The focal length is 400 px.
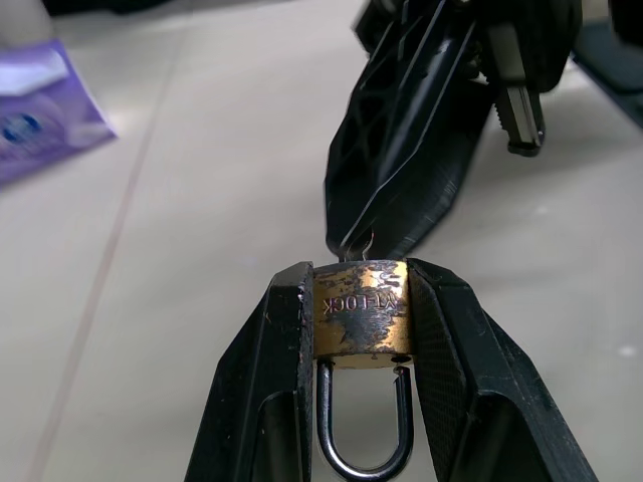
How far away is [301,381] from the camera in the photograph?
62mm

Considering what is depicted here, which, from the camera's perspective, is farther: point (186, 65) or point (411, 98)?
point (186, 65)

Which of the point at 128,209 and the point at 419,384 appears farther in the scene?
the point at 128,209

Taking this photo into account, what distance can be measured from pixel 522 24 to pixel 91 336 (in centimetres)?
24.3

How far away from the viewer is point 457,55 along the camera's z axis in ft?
0.330

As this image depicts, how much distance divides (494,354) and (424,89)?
6.6 centimetres

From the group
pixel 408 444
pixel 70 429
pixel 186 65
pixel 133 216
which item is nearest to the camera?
pixel 408 444

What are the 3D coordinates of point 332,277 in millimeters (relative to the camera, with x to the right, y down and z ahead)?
(2, 8, 92)

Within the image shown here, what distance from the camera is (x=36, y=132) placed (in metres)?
0.307

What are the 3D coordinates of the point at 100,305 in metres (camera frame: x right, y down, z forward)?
(-0.132, 0.037, 0.234)

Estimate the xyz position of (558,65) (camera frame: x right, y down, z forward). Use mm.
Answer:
(64, -48, 105)

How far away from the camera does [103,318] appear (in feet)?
0.747

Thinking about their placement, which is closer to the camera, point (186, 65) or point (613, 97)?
point (613, 97)

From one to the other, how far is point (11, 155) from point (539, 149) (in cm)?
36.2

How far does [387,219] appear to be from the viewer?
99 millimetres

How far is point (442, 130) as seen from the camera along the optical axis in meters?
0.103

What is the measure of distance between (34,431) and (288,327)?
0.197 meters

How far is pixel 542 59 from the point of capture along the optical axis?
103mm

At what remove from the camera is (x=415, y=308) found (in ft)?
0.283

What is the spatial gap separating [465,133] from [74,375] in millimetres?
221

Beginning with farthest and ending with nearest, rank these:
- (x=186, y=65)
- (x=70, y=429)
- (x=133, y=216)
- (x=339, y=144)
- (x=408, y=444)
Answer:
1. (x=186, y=65)
2. (x=133, y=216)
3. (x=70, y=429)
4. (x=339, y=144)
5. (x=408, y=444)

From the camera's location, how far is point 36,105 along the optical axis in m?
0.297

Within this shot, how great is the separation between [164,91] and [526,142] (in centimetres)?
36.6
